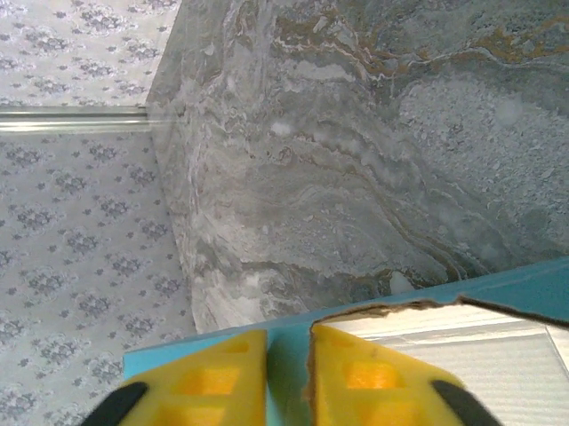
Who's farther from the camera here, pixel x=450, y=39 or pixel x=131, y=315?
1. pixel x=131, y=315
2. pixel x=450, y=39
1.
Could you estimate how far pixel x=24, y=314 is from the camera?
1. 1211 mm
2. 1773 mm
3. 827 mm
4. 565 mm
4.
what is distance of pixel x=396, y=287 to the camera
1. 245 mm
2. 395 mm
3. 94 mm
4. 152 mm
1.
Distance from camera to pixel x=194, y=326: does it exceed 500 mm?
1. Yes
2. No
1.
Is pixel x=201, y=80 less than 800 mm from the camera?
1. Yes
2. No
1.
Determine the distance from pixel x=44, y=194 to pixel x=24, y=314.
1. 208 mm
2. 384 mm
1.
